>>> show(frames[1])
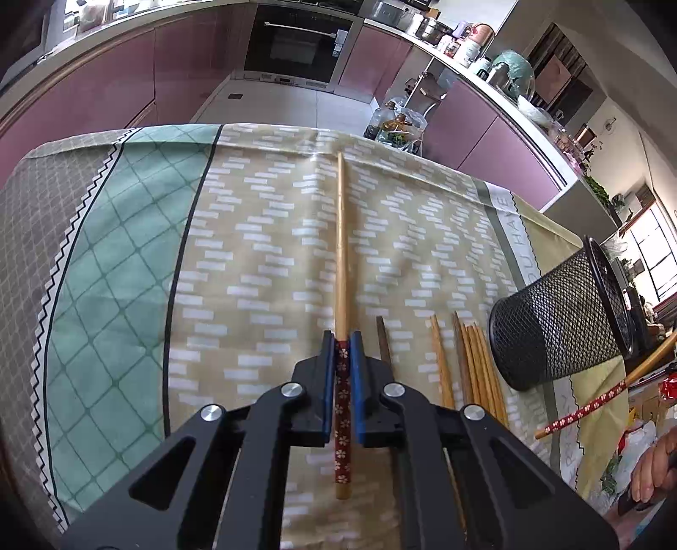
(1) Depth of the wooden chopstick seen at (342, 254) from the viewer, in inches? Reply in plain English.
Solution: 6 in.
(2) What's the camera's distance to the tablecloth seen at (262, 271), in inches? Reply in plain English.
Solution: Roughly 5 in.
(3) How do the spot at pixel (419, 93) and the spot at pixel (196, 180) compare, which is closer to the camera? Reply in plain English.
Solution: The spot at pixel (196, 180) is in front.
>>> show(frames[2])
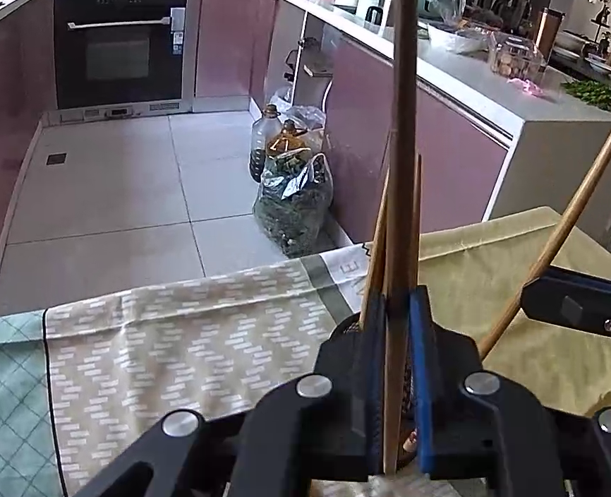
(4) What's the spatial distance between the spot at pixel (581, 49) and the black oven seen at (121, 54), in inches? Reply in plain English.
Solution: It comes to 104 in.
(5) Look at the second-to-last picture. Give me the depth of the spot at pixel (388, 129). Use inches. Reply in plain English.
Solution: About 52 in from the camera.
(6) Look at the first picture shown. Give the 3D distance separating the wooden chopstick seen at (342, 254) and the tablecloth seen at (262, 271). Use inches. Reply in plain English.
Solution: Looks like 2 in.
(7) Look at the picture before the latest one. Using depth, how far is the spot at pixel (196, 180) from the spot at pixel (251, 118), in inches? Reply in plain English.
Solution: roughly 64 in
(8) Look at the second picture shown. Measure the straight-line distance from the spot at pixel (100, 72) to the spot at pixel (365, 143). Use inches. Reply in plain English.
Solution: approx 65 in
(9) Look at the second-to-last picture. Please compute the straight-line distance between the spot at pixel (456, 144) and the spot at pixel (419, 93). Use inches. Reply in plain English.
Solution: Just about 26 in.
